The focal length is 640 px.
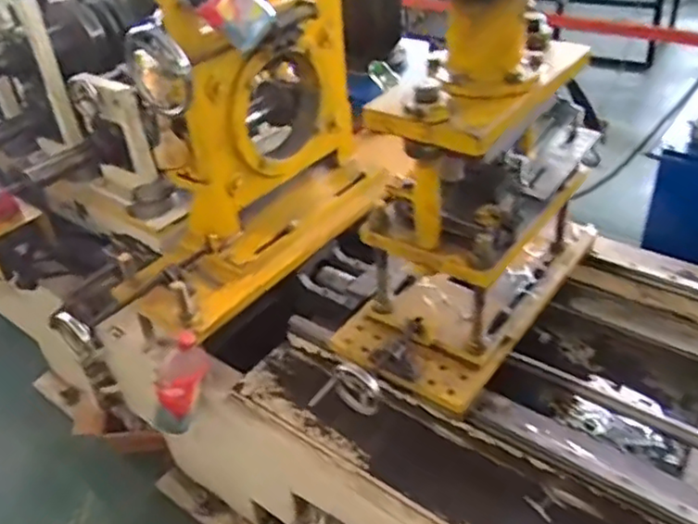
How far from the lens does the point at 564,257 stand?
4.542 ft

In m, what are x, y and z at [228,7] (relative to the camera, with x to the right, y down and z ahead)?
(-0.208, -0.439, 1.089)

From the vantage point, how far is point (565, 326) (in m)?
1.418

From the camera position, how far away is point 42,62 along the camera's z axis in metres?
1.593

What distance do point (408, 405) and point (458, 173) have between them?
43.4 cm

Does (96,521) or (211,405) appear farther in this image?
(96,521)

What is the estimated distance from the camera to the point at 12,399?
1961mm

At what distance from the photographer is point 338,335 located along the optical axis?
4.042ft

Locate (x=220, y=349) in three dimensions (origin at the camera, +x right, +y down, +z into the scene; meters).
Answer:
(-0.271, 0.184, 1.353)

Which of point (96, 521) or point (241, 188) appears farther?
point (96, 521)

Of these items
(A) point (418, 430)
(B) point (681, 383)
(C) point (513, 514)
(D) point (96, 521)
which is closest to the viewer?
(C) point (513, 514)

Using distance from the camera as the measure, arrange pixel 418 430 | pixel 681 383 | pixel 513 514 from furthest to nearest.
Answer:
pixel 681 383
pixel 418 430
pixel 513 514

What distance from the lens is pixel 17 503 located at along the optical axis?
1.737m

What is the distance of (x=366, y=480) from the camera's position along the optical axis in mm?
1103

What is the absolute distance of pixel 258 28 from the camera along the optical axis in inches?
44.75

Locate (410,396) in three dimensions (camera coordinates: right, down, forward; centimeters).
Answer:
(11.0, 24.3, 116.7)

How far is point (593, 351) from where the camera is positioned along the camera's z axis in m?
1.411

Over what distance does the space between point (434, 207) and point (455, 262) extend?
0.317 ft

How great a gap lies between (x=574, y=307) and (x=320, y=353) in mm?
566

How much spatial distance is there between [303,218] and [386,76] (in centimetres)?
85.4

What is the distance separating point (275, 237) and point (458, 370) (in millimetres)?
549

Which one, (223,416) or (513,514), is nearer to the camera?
(513,514)

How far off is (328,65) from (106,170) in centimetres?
64.3
